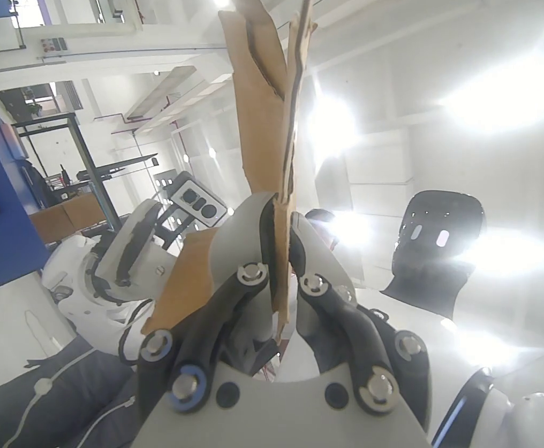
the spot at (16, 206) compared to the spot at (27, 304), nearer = the spot at (16, 206)
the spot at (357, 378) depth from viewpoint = 6 cm
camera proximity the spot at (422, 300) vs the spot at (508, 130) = the spot at (422, 300)
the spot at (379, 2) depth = 388 cm
